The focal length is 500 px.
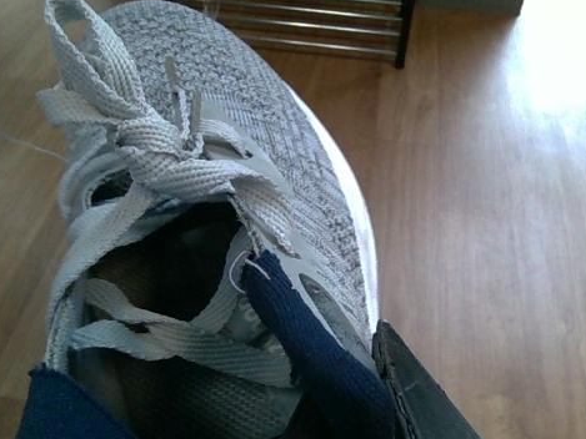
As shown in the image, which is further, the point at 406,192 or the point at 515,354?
the point at 406,192

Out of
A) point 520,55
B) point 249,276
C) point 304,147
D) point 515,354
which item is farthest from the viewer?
point 520,55

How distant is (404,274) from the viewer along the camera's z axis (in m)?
0.658

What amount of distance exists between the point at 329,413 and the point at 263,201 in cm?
4.5

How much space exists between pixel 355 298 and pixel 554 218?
0.707 meters

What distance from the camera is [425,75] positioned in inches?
36.31

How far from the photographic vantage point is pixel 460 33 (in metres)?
1.027

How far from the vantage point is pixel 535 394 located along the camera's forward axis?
1.807ft

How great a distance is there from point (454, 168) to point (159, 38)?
67.5 cm

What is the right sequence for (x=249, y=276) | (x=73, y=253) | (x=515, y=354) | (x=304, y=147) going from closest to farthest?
(x=249, y=276)
(x=73, y=253)
(x=304, y=147)
(x=515, y=354)

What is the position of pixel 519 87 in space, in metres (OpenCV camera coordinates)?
(0.423, -0.247, 0.906)

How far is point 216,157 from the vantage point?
0.114 metres

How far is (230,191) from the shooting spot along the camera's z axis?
0.097 metres

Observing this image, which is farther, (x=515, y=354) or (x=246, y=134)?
(x=515, y=354)

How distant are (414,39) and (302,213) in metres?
0.984

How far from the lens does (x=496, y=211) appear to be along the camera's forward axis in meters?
0.715

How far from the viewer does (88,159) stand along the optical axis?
14.2 centimetres

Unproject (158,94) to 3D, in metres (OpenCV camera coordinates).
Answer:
(-0.038, -0.035, 0.143)

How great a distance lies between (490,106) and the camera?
0.866 m

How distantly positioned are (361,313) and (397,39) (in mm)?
1016

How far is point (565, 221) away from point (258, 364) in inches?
28.21

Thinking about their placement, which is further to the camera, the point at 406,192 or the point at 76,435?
the point at 406,192

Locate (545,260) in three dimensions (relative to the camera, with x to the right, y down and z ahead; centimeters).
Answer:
(34.8, 5.6, 66.3)
